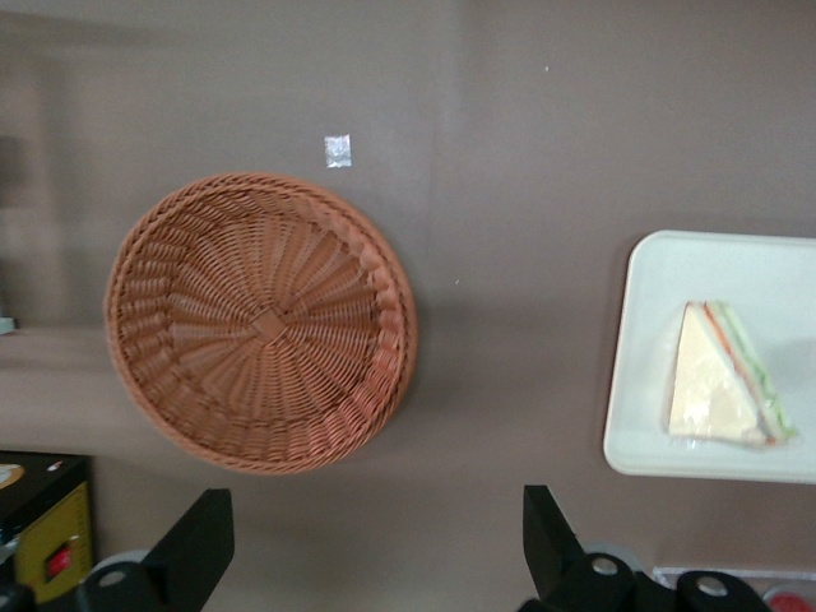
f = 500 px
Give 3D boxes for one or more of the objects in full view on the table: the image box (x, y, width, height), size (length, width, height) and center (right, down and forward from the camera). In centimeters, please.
1. brown wicker basket: [106, 173, 311, 300]; [28.2, 28.0, 5.9]; [-13.8, 1.9, 49.1] cm

